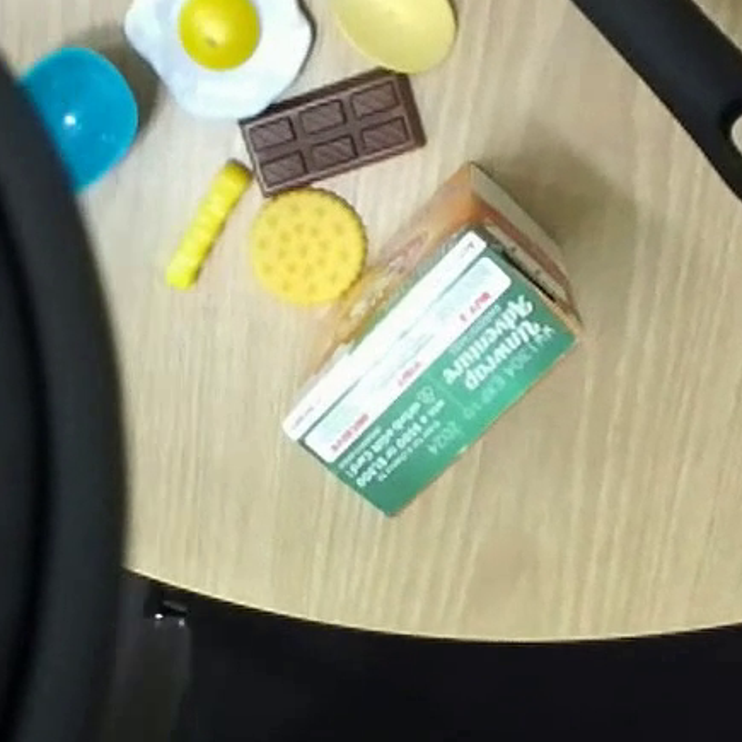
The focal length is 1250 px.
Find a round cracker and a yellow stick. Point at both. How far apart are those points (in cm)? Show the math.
Round cracker: pixel (309, 246), depth ≈ 50.4 cm
Yellow stick: pixel (208, 224), depth ≈ 50.0 cm
Gap across the image ≈ 4.1 cm
Depth gap = 50.4 − 50.0 = 0.4 cm
Distance = √(gap across the image² + depth gap²) = √(4.1² + 0.4²) = 4.1 cm
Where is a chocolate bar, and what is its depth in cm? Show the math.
Pixel: (336, 132)
Opposite edges: (249, 157), (415, 104)
Apparent size = √((415 − 249)² + (157 − 104)²) = 174 px
True size ≈ 6.6 cm
Distance from the camera = focal length × true size ÷ apparent size = 1250 × 6.6 ÷ 174 = 47.4 cm
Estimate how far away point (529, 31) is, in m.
0.466
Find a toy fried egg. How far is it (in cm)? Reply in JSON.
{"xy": [222, 28], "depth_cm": 46.6}
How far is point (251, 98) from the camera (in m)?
0.479
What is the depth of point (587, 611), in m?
0.569
